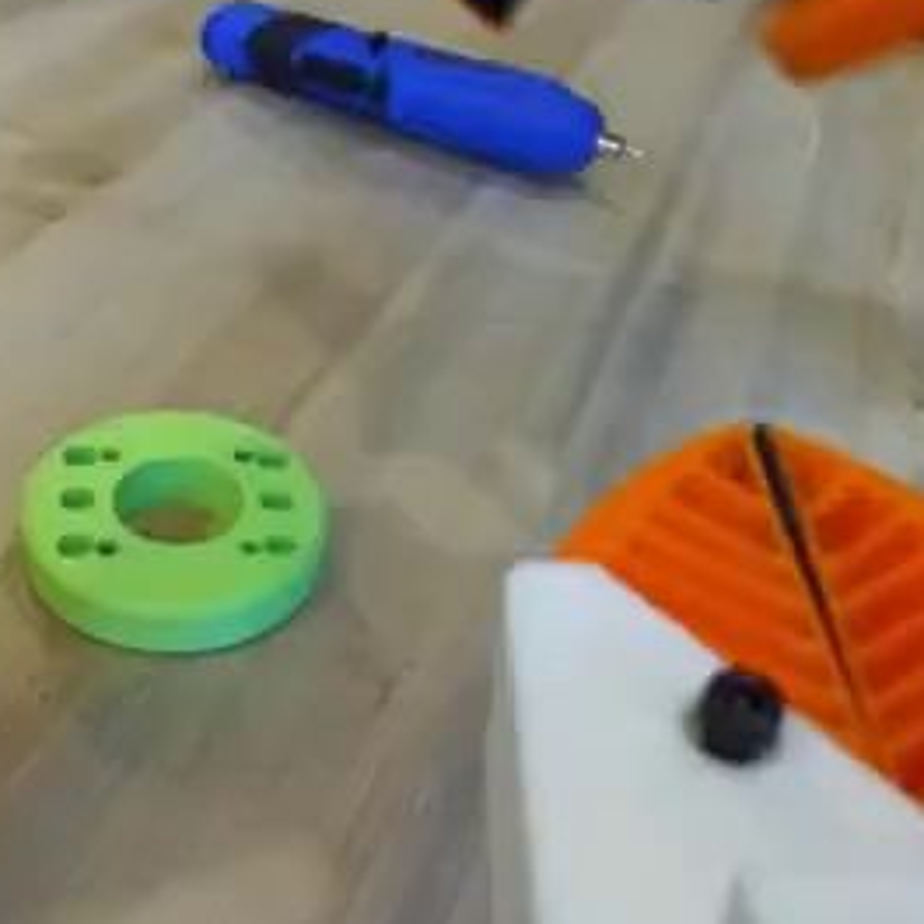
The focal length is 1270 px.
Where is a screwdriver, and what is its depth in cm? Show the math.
Pixel: (484, 110)
Endpoints: (210, 17), (621, 154)
Apparent span = √((621 − 210)² + (154 − 17)²) = 433 px
True span ≈ 21.8 cm
Distance from the camera = focal length × true span / apparent span = 1270 × 21.8 / 433 = 63.9 cm
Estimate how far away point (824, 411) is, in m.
0.51
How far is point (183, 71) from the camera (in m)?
0.66
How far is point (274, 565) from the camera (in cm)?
36.2
